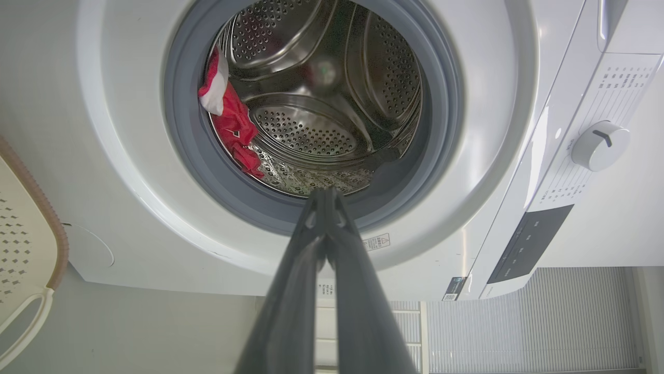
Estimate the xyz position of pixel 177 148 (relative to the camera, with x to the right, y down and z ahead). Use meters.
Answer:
(-0.196, -0.041, 0.327)

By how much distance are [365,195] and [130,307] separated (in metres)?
0.664

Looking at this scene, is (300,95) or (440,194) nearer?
(440,194)

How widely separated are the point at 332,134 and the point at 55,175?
1.852ft

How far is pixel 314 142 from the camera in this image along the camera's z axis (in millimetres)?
746

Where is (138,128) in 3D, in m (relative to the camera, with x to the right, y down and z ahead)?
(-0.239, -0.066, 0.313)

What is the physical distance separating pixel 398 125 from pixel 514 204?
0.382 meters

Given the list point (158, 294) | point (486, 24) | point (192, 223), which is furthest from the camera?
point (158, 294)

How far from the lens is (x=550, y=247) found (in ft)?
1.383

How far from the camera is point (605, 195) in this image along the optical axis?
0.359m

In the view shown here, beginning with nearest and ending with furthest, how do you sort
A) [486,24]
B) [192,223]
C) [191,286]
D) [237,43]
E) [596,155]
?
[486,24] → [596,155] → [192,223] → [191,286] → [237,43]

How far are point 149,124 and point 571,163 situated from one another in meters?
0.529

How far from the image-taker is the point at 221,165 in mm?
382

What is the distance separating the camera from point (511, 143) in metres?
0.292

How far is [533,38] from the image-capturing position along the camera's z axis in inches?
9.15

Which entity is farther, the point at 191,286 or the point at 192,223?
the point at 191,286

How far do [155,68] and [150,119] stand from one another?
0.210ft

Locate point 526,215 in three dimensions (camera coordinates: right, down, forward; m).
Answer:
(0.275, 0.049, 0.350)

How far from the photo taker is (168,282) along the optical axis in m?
0.454

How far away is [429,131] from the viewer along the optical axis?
30.5 cm

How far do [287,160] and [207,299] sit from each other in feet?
2.195

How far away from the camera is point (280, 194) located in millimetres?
441

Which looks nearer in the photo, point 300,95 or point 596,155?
point 596,155
